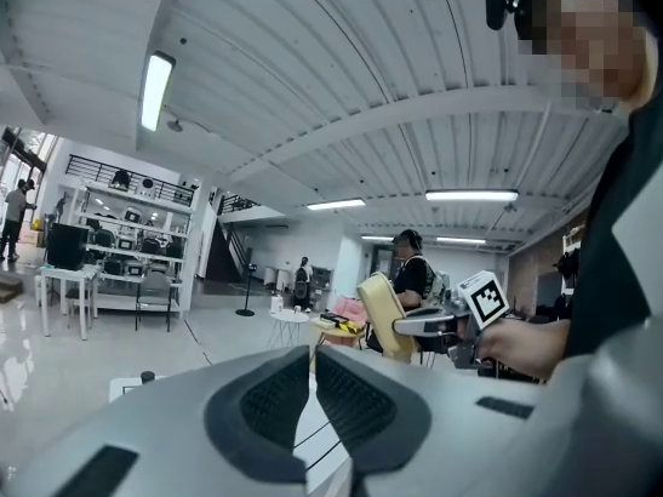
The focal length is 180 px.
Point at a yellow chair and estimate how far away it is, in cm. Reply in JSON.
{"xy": [379, 309], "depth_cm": 31.7}
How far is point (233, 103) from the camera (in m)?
1.58
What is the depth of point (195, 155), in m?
2.77
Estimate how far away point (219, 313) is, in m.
3.42
